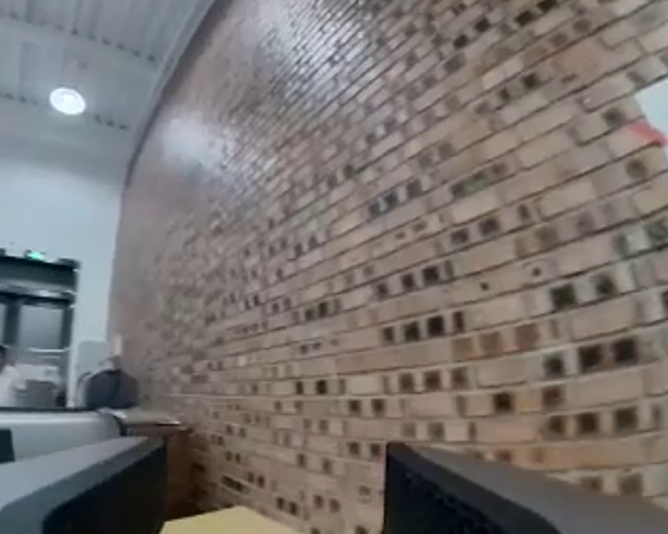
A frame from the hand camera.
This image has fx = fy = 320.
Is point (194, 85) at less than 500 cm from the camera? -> yes
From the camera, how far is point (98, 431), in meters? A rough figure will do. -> 0.11 m
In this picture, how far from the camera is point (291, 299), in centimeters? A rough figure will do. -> 112 cm
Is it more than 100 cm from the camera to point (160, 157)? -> yes
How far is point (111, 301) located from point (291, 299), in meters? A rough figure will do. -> 4.18 m
